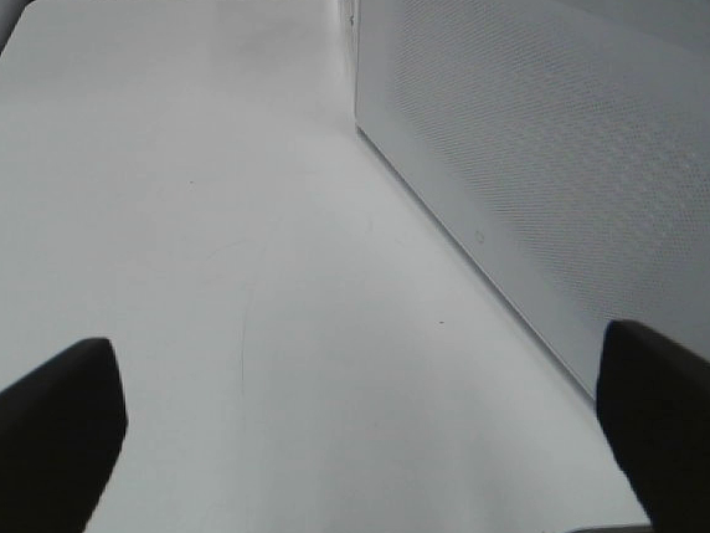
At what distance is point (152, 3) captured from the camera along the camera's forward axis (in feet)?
2.140

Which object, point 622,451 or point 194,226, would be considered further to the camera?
point 194,226

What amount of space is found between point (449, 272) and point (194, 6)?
42.7cm

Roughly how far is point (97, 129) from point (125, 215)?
0.360 ft

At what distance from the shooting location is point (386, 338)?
1.310ft

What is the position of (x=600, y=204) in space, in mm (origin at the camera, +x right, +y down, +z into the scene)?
(122, -31, 305)

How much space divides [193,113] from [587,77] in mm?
362

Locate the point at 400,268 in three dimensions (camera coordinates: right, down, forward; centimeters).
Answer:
(3.2, 0.2, 43.6)

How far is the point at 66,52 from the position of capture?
0.589 metres

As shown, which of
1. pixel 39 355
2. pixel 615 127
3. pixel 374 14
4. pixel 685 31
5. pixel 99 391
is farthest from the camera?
pixel 374 14

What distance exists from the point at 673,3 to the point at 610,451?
24.2 centimetres

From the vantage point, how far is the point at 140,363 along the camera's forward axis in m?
0.384

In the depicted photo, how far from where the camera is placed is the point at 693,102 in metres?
0.239

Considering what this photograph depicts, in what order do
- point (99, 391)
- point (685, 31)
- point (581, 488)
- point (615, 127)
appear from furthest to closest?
point (581, 488) → point (615, 127) → point (685, 31) → point (99, 391)

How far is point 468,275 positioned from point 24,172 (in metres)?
0.355

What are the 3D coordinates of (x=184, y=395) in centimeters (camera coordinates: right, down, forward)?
(-10.2, 7.7, 37.1)

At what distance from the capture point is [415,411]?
368 mm

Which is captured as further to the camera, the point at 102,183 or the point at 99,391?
the point at 102,183

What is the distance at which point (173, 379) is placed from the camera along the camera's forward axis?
0.378 meters

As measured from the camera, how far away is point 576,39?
28.0 centimetres

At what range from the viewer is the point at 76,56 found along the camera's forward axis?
58.7 centimetres

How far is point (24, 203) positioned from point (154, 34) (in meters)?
0.242

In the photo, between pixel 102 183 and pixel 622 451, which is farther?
pixel 102 183
